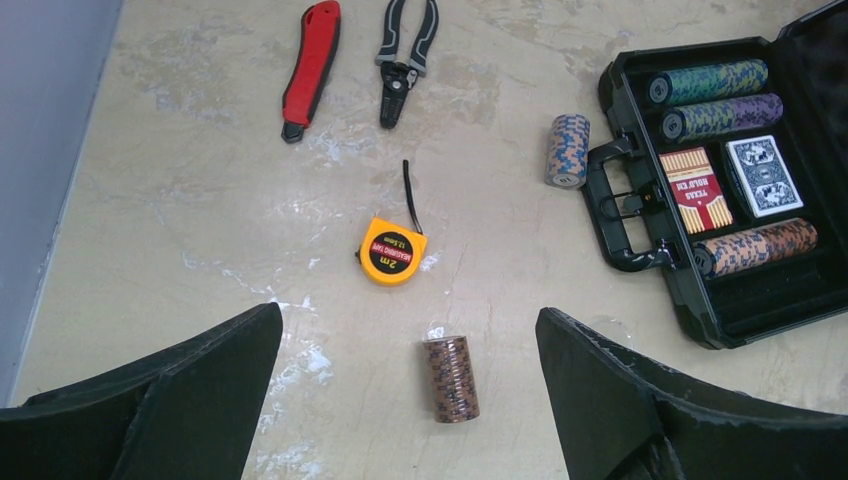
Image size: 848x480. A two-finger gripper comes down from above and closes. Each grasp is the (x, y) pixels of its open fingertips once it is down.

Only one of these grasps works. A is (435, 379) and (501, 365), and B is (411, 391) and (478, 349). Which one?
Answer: B

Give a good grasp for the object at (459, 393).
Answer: [[415, 384], [478, 371]]

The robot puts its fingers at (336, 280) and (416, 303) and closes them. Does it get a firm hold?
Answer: No

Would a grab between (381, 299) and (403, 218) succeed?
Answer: Yes

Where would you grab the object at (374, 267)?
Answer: [[353, 240], [427, 269]]

